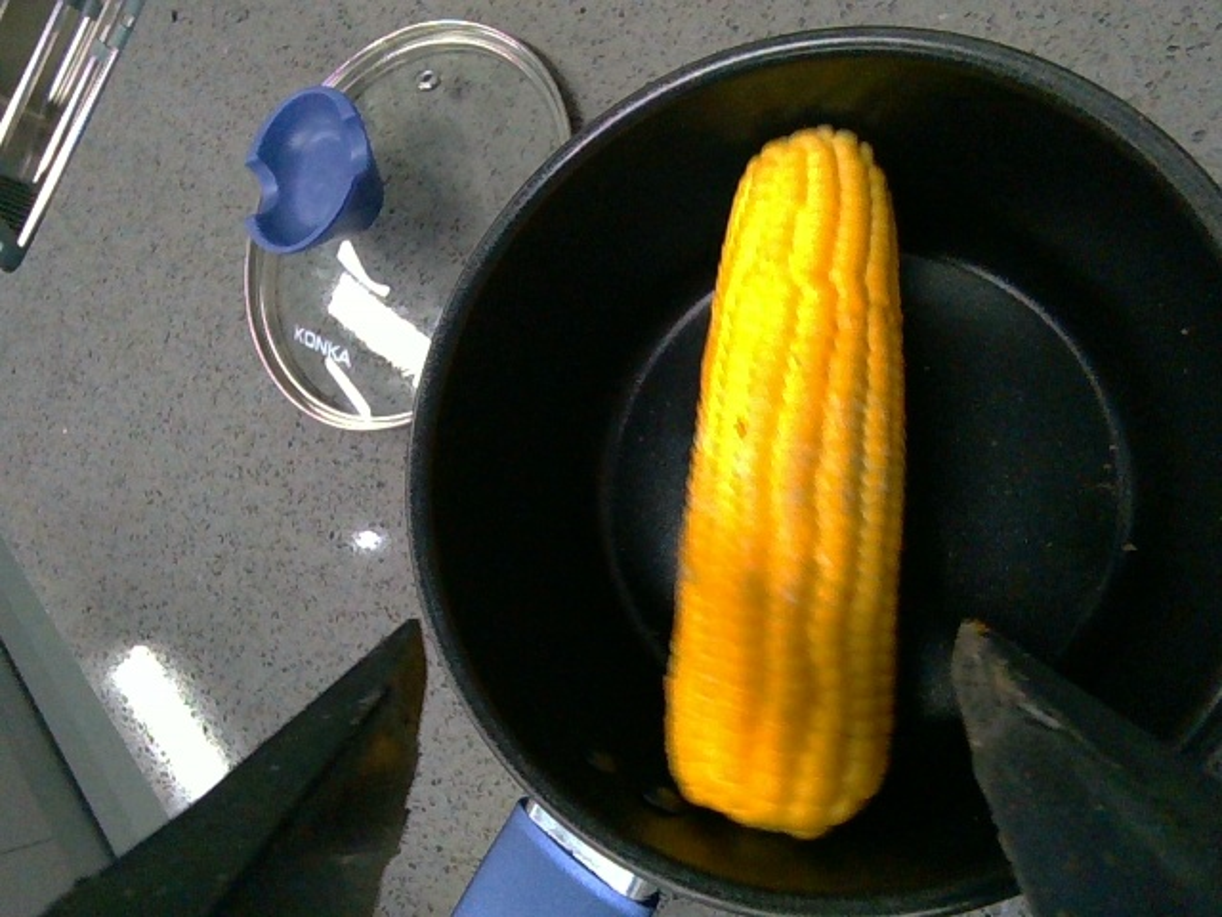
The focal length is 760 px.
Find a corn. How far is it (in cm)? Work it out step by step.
Pixel: (793, 480)
Opposite edges: (770, 831), (820, 126)
Span in pixels = sqrt((820 - 770)^2 + (831 - 126)^2) = 707 px
Actual span: about 16.0 cm
Depth = focal length * actual span / span in pixels = 760 * 16.0 / 707 = 17.2 cm
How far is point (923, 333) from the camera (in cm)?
21.2
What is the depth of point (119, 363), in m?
0.402
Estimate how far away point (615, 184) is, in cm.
18.7
